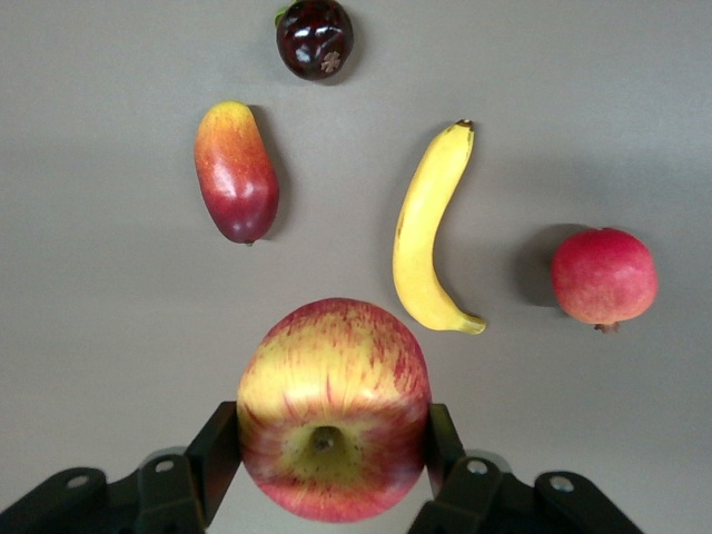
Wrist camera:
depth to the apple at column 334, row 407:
128 mm
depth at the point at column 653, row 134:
347 mm
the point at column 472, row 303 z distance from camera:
412 mm
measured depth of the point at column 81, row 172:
435 mm
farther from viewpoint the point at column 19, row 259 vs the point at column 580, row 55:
The point at column 19, row 259
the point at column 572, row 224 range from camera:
377 mm
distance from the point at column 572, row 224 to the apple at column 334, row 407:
326 mm
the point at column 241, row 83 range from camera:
386 mm
